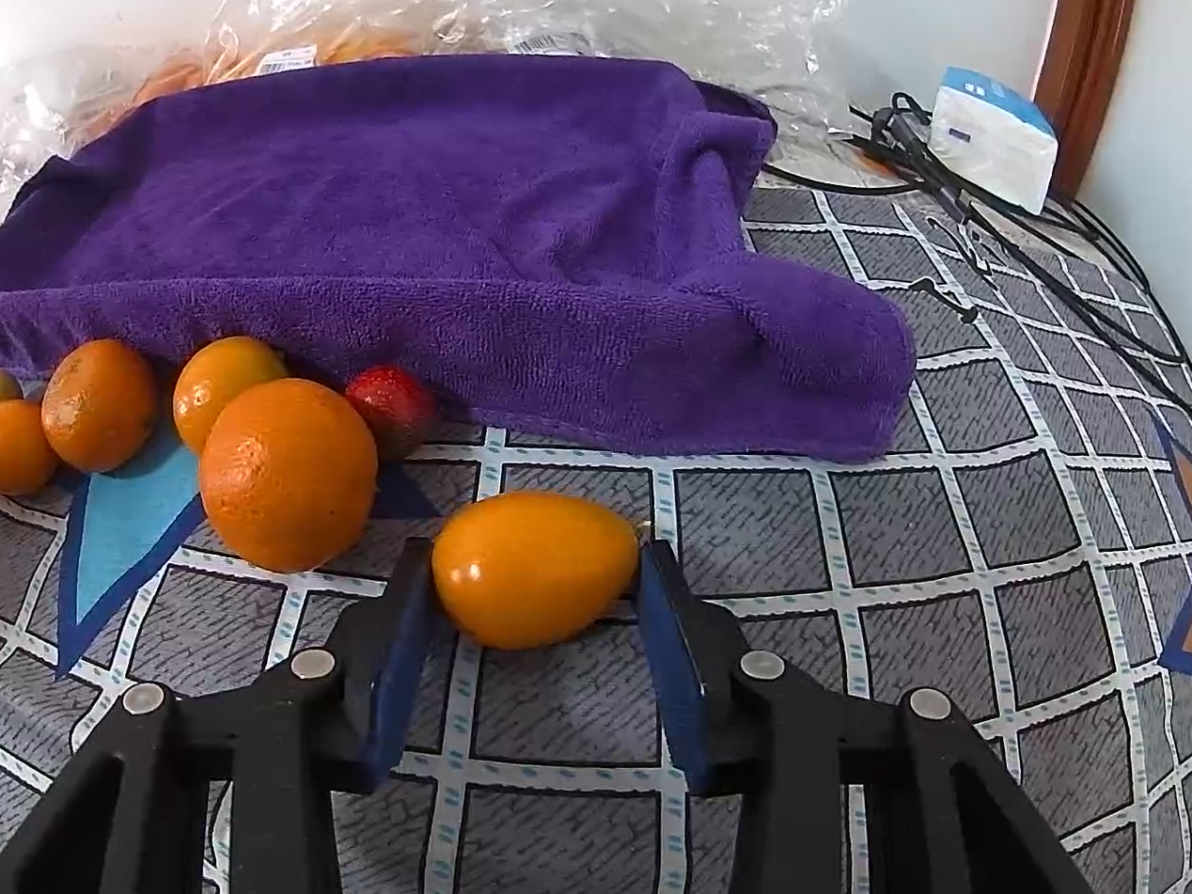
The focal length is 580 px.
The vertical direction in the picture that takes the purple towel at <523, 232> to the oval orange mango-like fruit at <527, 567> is down.
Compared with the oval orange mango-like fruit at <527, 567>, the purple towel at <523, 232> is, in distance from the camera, farther.
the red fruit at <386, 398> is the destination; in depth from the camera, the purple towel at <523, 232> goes closer
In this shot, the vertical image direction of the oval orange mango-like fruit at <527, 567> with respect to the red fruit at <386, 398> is down.
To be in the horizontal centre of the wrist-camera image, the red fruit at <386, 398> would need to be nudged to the right.
